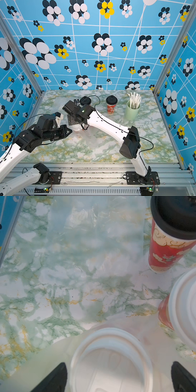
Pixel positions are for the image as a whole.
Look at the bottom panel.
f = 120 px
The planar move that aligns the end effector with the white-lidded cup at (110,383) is 0.6 cm to the left and 3.0 cm down.
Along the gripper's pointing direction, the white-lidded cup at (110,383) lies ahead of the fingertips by 0.7 cm.
